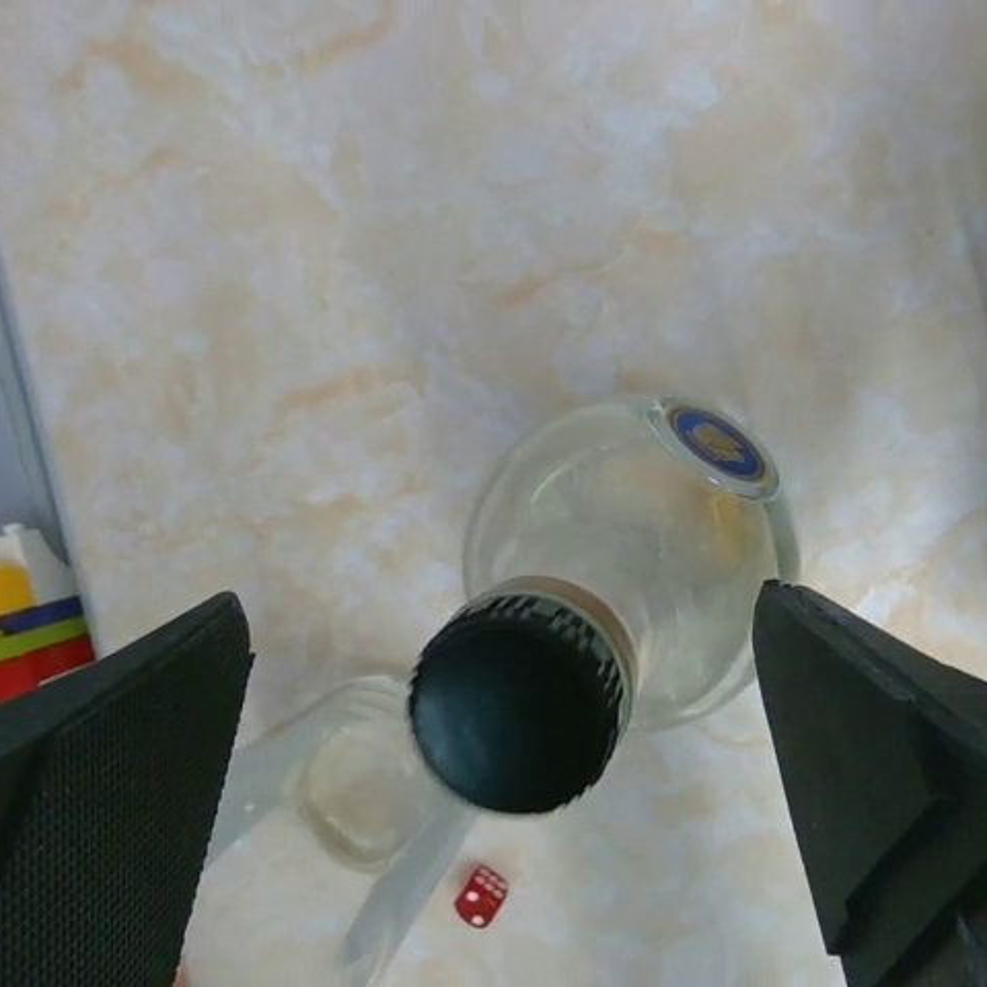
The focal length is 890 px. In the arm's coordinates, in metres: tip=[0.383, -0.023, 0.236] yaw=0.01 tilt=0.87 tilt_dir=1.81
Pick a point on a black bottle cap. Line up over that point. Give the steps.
Black bottle cap: pixel (519, 679)
Going straight down, the gripper lands at: (512, 609)
Offset right in the picture ≈ 0.010 m
Offset up in the picture ≈ -0.003 m
Picture right, in the arm's axes = (cos(yaw), sin(yaw)) = (cos(0.01), sin(0.01)) = (1.000, 0.010)
Picture up, in the arm's axes = (-sin(yaw), cos(yaw)) = (-0.010, 1.000)
Move = offset right * picture right + offset up * picture up = 0.010 * (1.000, 0.010) + (-0.003) * (-0.010, 1.000) = (0.010, -0.003) m
New position = tip + move = (0.383, -0.023) + (0.010, -0.003) = (0.393, -0.026) m
Length of the move = sqrt(0.010^2 + (-0.003)^2) = 0.010 m
Lined up before the move (within 0.02 m)? 0.010 < 0.02, so yes
